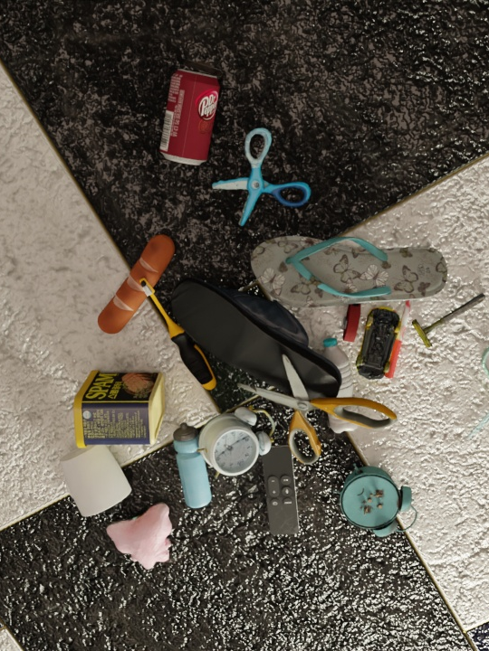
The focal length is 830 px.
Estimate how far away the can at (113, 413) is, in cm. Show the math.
Edges: (73, 408), (164, 408)
Physical size parallel to the image plane ≈ 12.8 cm
Apparent size = 164 - 73 = 91 px
Distance = focal length · physical size / apparent size = 830 · 12.8 / 91 = 116.7 cm
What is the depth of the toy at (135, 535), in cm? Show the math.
Edges: (108, 534), (169, 507)
Physical size parallel to the image plane ≈ 10.2 cm
Apparent size = √((169 - 108)² + (534 - 507)²) = 67 px
Distance = focal length · physical size / apparent size = 830 · 10.2 / 67 = 126.4 cm
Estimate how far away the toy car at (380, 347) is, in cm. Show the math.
Edges: (388, 307), (371, 379)
Physical size parallel to the image plane ≈ 10.4 cm
Apparent size = √((388 - 371)² + (379 - 307)²) = 74 px
Distance = focal length · physical size / apparent size = 830 · 10.4 / 74 = 116.6 cm
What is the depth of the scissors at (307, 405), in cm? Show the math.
Edges: (239, 384), (395, 419)
Physical size parallel to the image plane ≈ 22.4 cm
Apparent size = √((395 - 239)² + (419 - 384)²) = 160 px
Distance = focal length · physical size / apparent size = 830 · 22.4 / 160 = 116.2 cm
